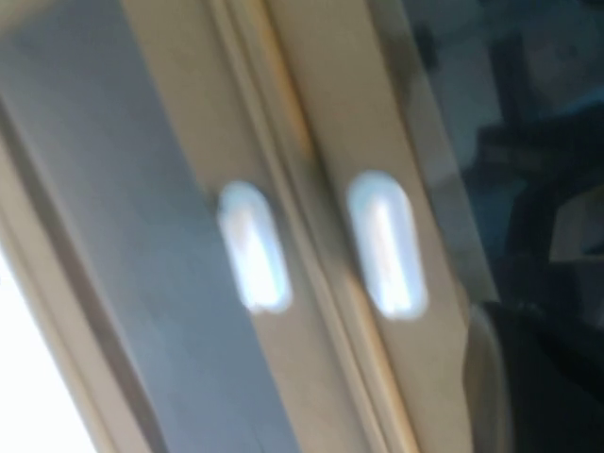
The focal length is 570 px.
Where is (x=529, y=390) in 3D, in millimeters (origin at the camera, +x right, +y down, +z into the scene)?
(31, 21, 76)

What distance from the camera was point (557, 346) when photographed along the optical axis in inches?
3.56

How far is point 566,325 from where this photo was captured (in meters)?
0.100

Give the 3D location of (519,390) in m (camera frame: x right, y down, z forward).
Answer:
(0.030, 0.021, 0.077)

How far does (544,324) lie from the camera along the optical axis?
10.0 cm

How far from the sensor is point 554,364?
0.084 meters

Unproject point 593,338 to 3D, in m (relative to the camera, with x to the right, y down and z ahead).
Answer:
(0.049, 0.017, 0.094)

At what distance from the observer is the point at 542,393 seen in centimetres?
7.4

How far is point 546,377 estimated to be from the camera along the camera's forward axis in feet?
0.261

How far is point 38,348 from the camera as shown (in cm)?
24.3

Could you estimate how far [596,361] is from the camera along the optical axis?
86mm

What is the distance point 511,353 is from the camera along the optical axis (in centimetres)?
8.9
